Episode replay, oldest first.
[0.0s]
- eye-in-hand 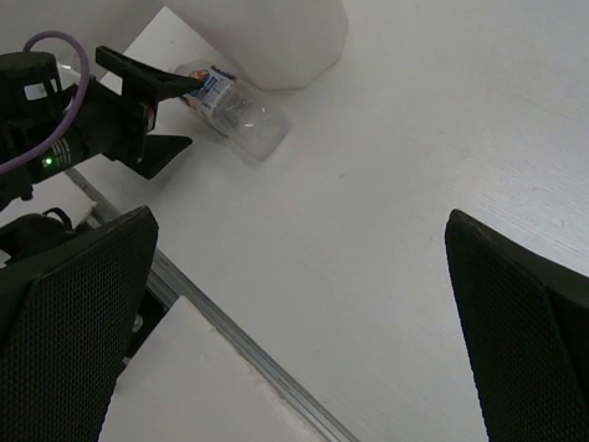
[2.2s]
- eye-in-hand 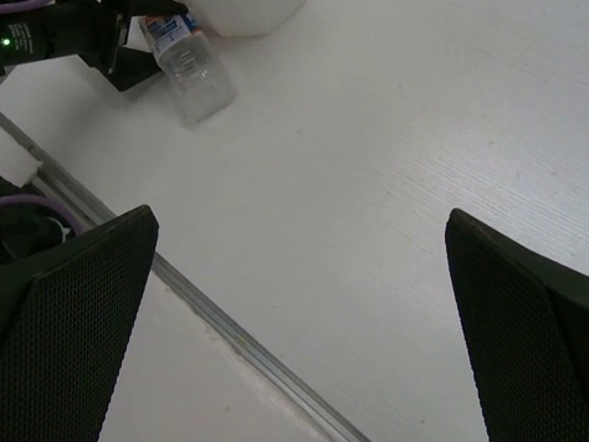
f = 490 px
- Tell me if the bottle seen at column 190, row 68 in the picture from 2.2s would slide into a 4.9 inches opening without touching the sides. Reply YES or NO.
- YES.
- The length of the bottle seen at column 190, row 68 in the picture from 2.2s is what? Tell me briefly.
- close to 5 inches
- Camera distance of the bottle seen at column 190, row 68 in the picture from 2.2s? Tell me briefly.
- The bottle seen at column 190, row 68 in the picture from 2.2s sits about 22 inches away.
